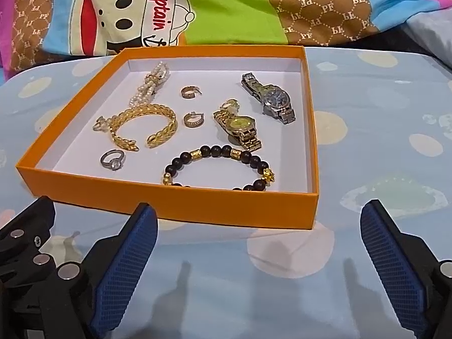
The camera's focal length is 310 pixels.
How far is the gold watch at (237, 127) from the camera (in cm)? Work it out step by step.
Real span ≈ 2.4 cm
Opposite edges: (227, 136), (252, 117)
Span in the image = √((252 − 227)² + (136 − 117)²) = 31 px
Depth = focal length × real span / span in the image = 310 × 2.4 / 31 = 24.0 cm
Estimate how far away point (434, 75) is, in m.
0.34
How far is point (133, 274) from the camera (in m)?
0.09
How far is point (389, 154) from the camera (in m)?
0.23
